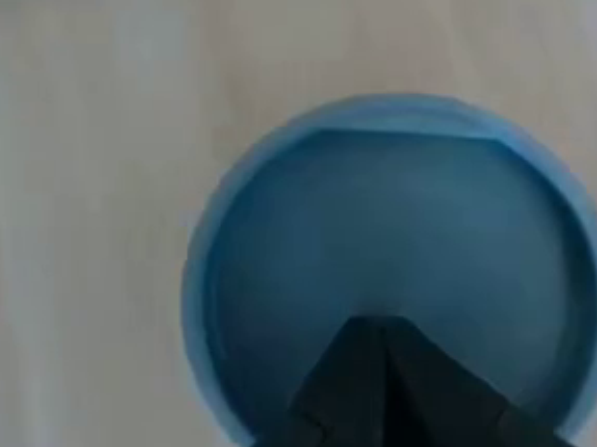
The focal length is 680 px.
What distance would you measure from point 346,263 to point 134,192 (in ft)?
0.150

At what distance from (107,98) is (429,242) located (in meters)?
0.068

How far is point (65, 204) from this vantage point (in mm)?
137

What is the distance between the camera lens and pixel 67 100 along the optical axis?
134 mm

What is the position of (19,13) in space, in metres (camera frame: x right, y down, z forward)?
(-0.054, -0.041, 0.133)

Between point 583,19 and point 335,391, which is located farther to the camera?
point 583,19

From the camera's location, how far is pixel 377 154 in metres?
0.118

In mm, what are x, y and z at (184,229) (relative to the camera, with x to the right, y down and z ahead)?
(-22, 1, 135)

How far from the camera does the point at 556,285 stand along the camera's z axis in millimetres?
121

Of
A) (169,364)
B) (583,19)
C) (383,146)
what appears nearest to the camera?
(383,146)

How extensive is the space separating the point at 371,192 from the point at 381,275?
15 millimetres

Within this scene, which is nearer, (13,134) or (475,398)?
(475,398)

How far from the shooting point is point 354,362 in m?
0.083

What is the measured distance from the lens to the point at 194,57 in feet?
0.428

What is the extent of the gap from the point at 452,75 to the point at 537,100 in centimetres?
3.5

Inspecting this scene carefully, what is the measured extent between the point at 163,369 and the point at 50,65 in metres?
0.064

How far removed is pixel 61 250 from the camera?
0.452 feet

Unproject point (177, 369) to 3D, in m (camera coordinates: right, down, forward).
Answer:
(-0.025, 0.030, 0.138)

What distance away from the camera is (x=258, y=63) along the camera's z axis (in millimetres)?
129

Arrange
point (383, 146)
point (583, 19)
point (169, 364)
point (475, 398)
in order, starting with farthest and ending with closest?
1. point (583, 19)
2. point (169, 364)
3. point (383, 146)
4. point (475, 398)

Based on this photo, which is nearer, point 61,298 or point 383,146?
point 383,146

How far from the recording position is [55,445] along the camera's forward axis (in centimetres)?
14.3

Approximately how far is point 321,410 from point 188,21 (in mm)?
86
